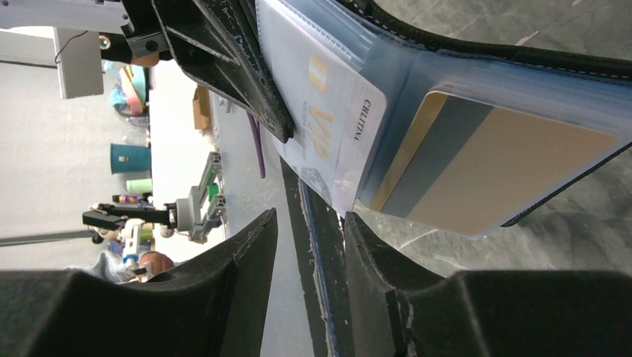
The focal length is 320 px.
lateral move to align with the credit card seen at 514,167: right: 2.7 inches
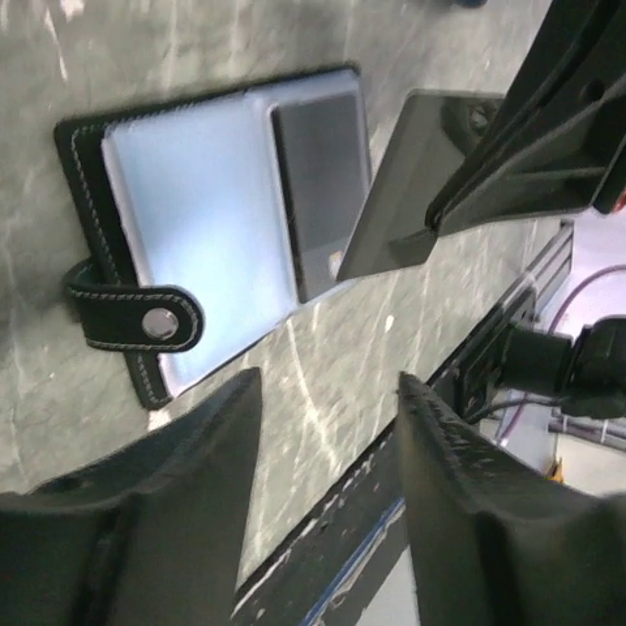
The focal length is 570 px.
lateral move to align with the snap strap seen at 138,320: left: 2.2 inches
